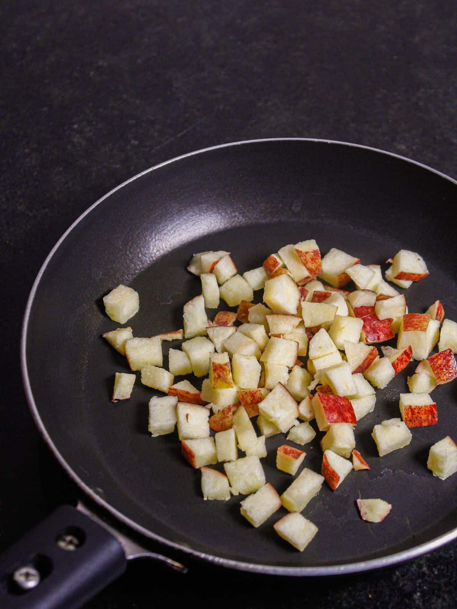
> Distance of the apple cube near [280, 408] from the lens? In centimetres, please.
40.5
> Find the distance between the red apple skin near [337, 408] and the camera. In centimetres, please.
40.5
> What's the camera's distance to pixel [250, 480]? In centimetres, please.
39.2
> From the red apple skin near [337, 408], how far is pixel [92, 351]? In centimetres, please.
11.7
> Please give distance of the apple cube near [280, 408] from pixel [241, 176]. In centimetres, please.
14.8
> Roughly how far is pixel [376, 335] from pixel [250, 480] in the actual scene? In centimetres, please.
9.5
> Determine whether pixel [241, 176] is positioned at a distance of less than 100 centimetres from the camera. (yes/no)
Yes.
